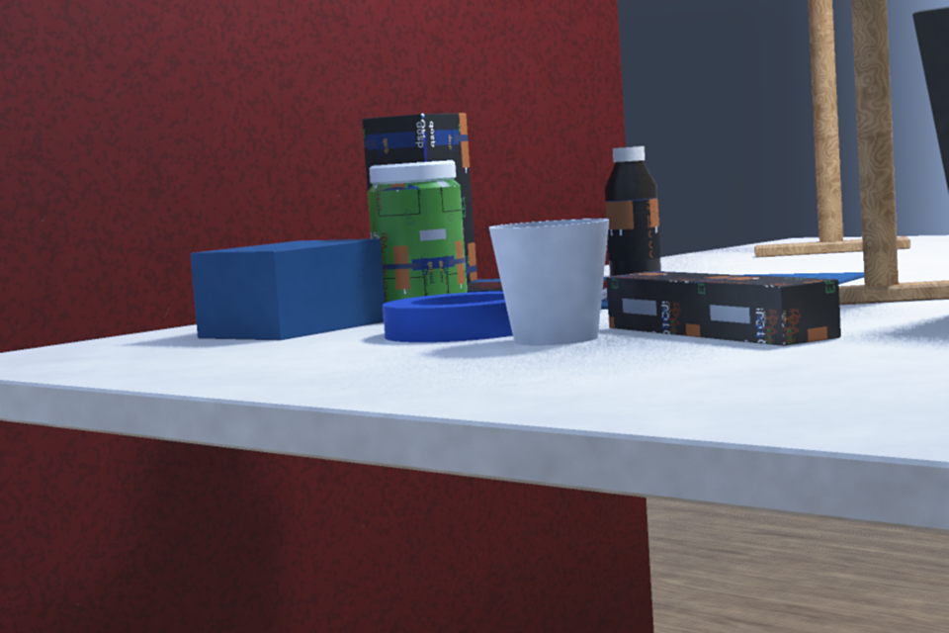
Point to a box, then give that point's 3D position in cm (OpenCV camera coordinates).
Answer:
(727, 307), at (15.8, -0.6, 104.3)

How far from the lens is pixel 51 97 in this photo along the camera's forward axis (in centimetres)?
161.0

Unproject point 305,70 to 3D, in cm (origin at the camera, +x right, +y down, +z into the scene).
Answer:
(-18.6, -27.1, 183.6)

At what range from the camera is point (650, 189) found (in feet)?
5.194

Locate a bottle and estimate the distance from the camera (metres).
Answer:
(632, 215), 1.578 metres

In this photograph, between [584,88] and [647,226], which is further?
[584,88]

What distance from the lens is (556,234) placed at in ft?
3.504

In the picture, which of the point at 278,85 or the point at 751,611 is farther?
the point at 751,611

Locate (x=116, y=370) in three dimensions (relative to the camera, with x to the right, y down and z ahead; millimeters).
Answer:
(-239, 36, 1110)

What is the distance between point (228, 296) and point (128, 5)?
0.530m

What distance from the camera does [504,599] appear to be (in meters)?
2.081

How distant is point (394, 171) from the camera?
130.4 centimetres

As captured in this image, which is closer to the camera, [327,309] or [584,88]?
[327,309]

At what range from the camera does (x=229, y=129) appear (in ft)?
5.785

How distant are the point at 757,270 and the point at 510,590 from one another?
0.672m

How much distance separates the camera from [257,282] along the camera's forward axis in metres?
1.240

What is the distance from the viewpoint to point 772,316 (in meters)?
1.005

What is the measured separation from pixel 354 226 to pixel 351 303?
610mm

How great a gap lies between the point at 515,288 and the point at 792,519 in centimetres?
261.8
